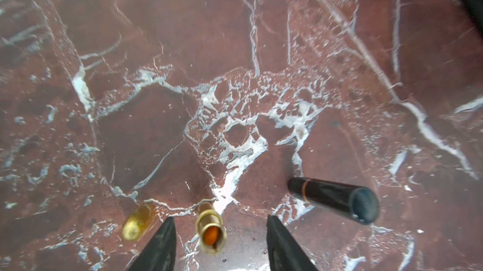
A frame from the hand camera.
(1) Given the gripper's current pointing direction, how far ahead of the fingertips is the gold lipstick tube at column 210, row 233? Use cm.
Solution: approx. 1.2 centimeters
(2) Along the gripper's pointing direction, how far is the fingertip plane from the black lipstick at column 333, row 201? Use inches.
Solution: approx. 0.9 inches
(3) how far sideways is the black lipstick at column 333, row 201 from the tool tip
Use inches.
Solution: 2.9 inches right
